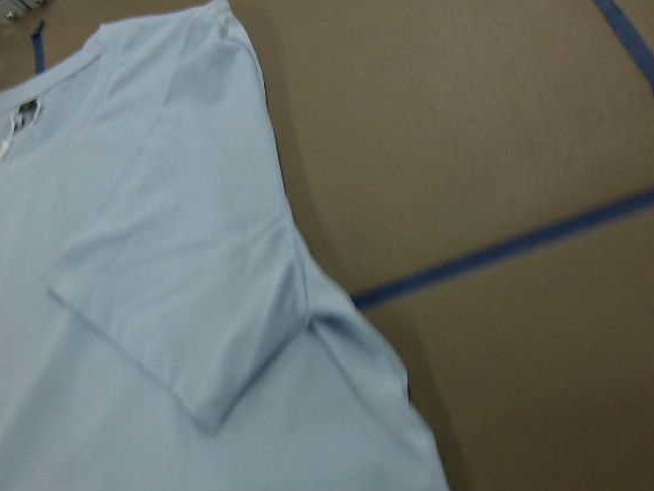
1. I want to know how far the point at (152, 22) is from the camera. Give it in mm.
428 mm
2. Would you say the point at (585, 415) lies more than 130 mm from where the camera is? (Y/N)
Y
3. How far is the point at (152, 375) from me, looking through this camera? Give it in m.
0.323 m
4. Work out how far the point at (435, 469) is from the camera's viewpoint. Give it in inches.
10.2 in
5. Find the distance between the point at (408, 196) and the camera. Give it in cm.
30.9 cm
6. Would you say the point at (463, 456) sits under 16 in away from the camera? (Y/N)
Y
